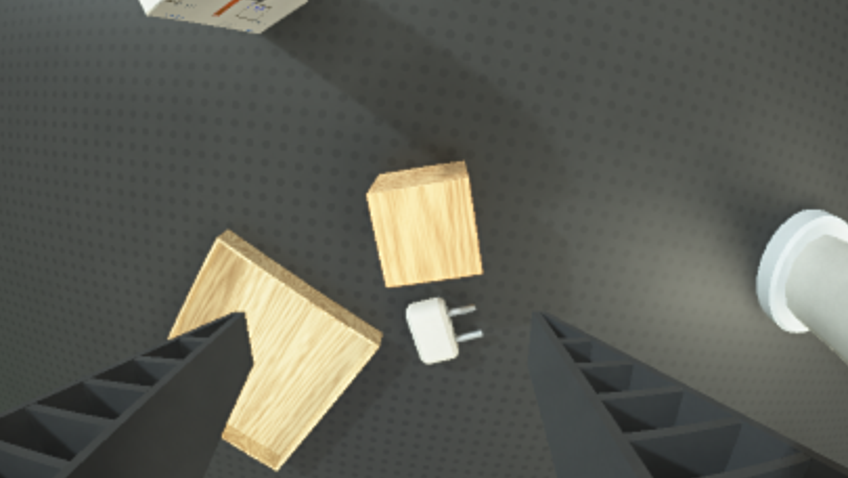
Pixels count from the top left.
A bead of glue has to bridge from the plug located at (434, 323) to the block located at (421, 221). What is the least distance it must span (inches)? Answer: 1.2 inches.
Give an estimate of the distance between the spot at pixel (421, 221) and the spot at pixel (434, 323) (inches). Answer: 3.2 inches.
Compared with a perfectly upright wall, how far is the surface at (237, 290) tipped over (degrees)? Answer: 90°.
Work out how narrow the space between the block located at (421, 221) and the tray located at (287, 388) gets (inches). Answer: 2.0 inches.
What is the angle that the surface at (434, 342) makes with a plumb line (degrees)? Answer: 90°.
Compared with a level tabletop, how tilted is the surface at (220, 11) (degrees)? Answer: 90°.
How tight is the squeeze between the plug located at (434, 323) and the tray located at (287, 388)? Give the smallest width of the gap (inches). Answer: 0.8 inches.
